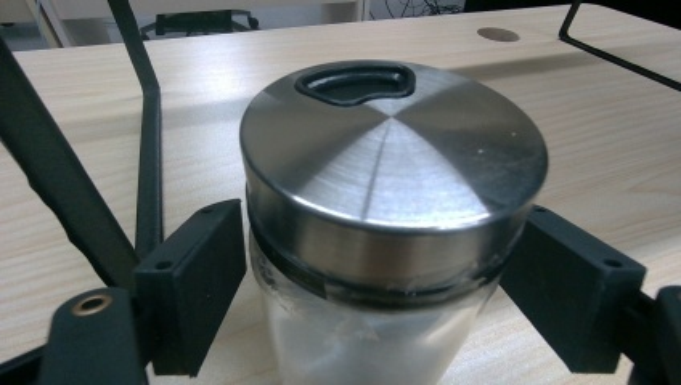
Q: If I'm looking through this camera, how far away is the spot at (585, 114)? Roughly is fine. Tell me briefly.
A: The range from the camera to the spot at (585, 114) is 0.27 m.
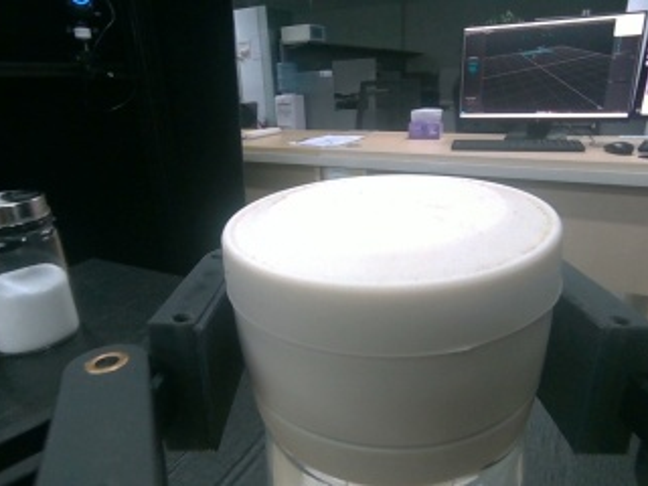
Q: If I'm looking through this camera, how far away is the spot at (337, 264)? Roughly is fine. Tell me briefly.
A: The range from the camera to the spot at (337, 264) is 0.06 m.
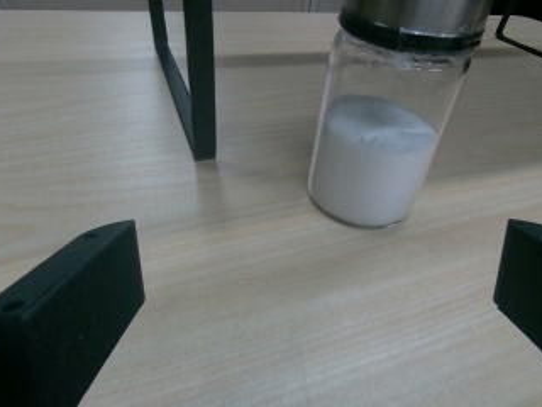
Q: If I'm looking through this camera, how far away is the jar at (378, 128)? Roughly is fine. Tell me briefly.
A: The range from the camera to the jar at (378, 128) is 0.15 m.
